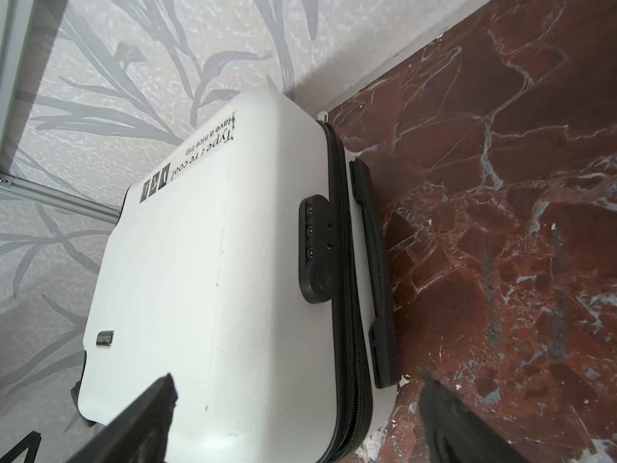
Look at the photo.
Query: whats closer to the camera point (191, 39) or point (96, 327)
Result: Point (96, 327)
Query: So which is further, point (139, 36) or point (584, 338)?
Result: Point (139, 36)
Query: Verify: point (481, 50) has smaller depth from the camera than point (60, 53). Write 1 for yes and 0 for no.
Result: 1
Query: please estimate depth for point (38, 342)
Answer in inches.
Result: 23.4 in
